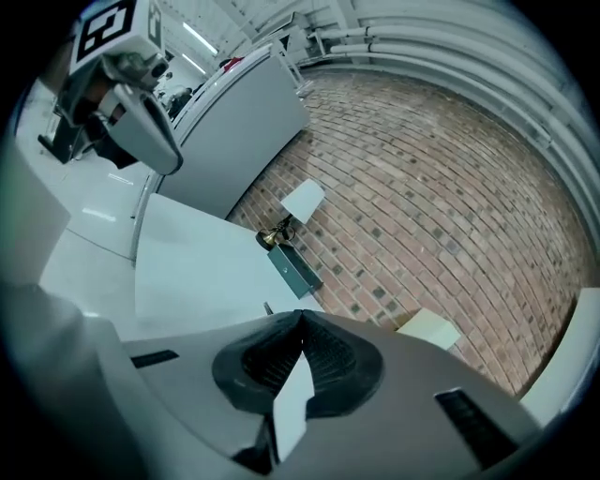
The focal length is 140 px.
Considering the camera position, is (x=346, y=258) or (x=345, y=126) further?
(x=345, y=126)

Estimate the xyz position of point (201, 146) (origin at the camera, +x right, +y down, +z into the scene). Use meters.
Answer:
(-0.516, -0.476, 0.560)

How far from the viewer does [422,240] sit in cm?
48.0

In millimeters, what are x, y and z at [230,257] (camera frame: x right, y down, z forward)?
(-229, 58, 424)

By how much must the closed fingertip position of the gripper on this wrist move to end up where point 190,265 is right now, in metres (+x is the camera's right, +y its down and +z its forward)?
(-0.255, 0.010, 0.176)

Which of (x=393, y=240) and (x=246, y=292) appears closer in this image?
(x=246, y=292)

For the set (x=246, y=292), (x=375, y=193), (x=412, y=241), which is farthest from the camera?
(x=375, y=193)

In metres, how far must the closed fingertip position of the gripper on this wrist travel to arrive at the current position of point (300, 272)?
0.461

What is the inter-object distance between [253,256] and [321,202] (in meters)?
0.432

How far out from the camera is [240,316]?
0.940 feet

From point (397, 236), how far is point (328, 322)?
59.3 centimetres

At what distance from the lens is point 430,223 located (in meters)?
0.473

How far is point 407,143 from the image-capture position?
568 mm

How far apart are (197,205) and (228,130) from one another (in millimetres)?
485

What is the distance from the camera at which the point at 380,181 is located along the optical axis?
1.991 feet

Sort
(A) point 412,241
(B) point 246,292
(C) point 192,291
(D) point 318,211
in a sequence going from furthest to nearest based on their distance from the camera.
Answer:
(D) point 318,211, (A) point 412,241, (B) point 246,292, (C) point 192,291

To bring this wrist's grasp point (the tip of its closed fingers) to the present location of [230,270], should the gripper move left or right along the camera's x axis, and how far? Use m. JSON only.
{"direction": "left", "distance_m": 0.199}

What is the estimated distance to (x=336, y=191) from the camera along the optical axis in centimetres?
69.9

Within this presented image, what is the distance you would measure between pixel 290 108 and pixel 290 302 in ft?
3.395

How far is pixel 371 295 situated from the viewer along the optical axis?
52.9 centimetres

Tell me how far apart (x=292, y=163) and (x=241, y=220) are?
542 mm

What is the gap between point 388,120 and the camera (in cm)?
63.7

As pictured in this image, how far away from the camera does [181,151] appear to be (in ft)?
1.676

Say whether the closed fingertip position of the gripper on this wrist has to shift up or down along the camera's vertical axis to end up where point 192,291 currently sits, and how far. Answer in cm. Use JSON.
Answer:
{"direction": "down", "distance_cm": 5.5}

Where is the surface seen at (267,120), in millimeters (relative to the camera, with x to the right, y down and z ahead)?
(-195, -686, 664)

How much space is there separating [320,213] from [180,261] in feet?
2.011

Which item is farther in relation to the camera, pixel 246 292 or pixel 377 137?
pixel 377 137
